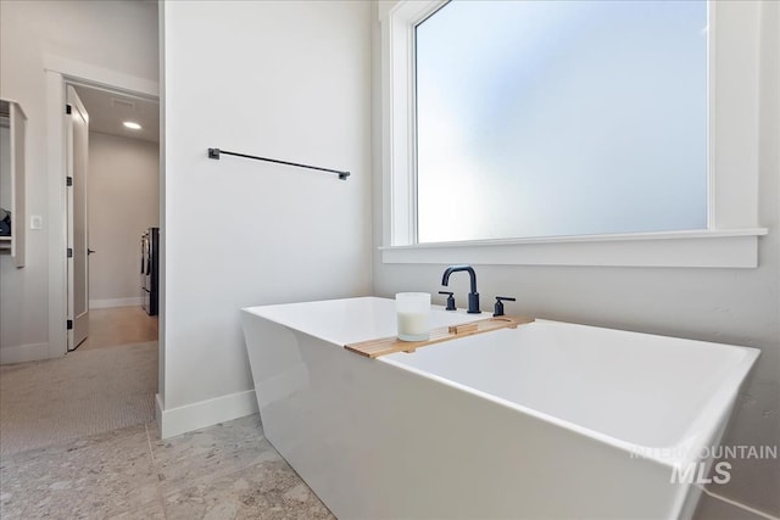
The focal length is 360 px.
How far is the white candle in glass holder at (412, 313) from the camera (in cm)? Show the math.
Edge pixels: (412, 292), (412, 341)
Actual span ≈ 14.8 cm
Span in pixels = 341 − 292 = 49 px
Depth = focal length × actual span / span in pixels = 360 × 14.8 / 49 = 108.7 cm
